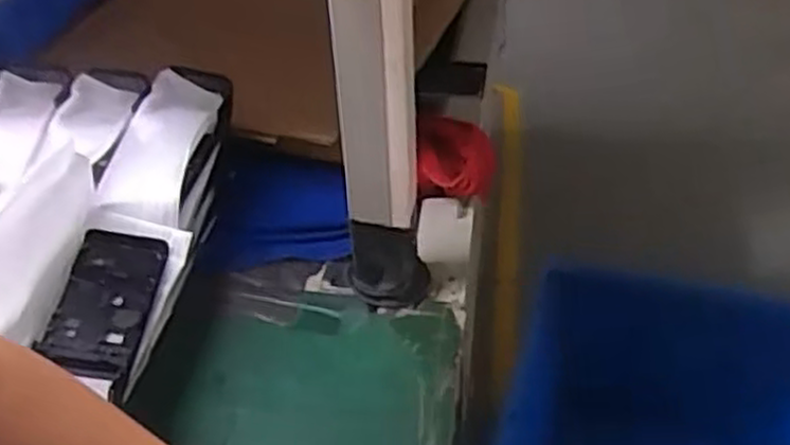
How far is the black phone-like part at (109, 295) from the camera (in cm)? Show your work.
Edge pixels: (140, 236), (77, 375)
True size ≈ 13.6 cm
Size in the image = √((140 - 77)² + (375 - 236)²) = 153 px
Focal length ≈ 840 px
Depth = focal length · true size / size in the image = 840 · 13.6 / 153 = 74.7 cm
